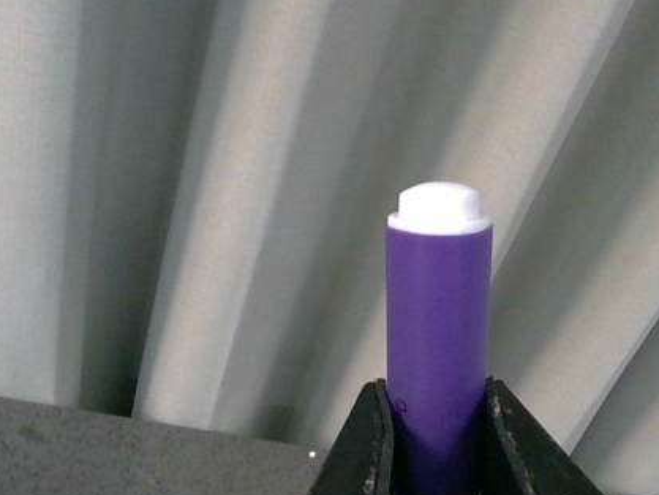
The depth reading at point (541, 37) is 32 centimeters.
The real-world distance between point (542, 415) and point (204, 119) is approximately 31 centimeters.
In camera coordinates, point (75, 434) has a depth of 39 centimeters.
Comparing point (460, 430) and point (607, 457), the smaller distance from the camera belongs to point (460, 430).
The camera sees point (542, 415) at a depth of 45 centimeters.
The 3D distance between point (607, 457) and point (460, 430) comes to 49 centimeters.
